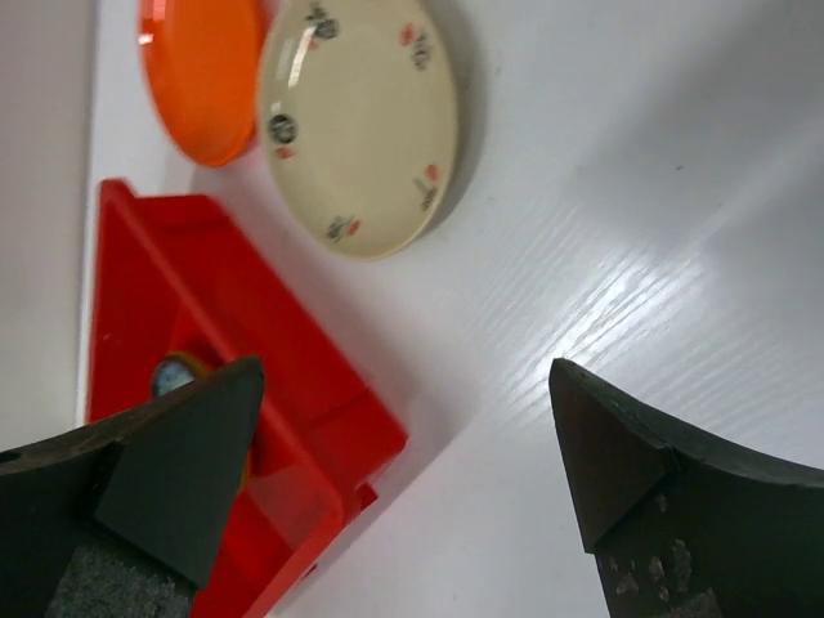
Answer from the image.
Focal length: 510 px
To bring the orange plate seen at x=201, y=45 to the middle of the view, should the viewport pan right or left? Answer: left
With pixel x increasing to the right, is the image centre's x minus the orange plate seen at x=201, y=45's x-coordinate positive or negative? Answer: positive
